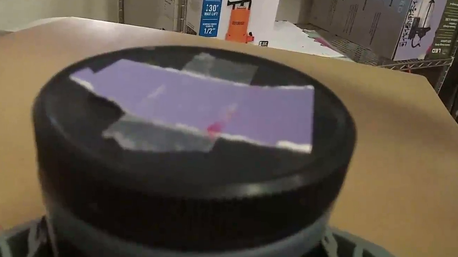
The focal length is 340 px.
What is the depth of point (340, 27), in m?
1.218
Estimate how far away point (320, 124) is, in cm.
7.0
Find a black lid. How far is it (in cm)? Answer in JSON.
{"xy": [231, 196], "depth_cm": 5.3}
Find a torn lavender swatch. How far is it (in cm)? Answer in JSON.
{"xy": [272, 116], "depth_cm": 7.1}
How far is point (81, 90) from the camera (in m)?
0.073
